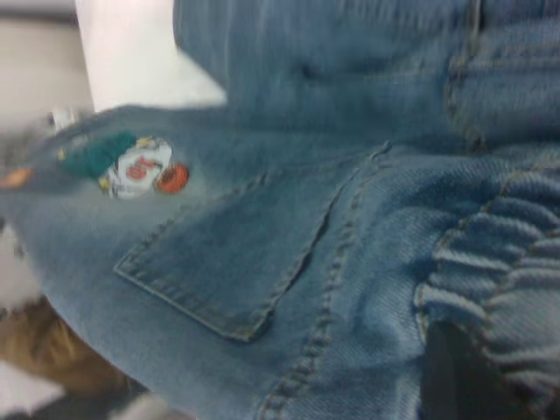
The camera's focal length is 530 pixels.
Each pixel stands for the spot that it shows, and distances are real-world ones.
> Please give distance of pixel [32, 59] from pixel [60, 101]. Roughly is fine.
85 millimeters
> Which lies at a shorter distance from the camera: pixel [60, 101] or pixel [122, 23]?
Pixel [122, 23]
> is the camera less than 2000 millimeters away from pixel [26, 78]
Yes
